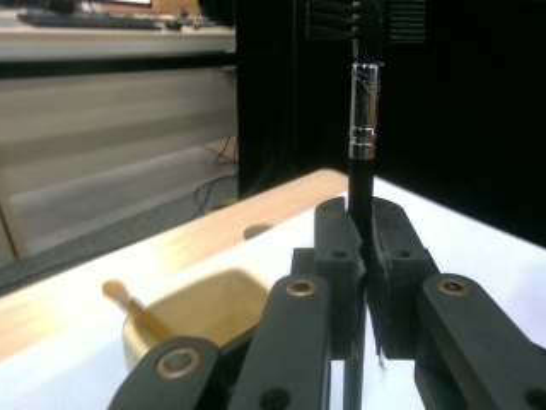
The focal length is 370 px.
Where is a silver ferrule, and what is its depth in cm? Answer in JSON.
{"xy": [364, 76], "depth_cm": 8.8}
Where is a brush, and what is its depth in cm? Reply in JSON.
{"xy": [116, 292], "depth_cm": 18.0}
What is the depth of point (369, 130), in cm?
9.2
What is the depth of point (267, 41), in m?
1.288
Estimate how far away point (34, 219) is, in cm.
130.1
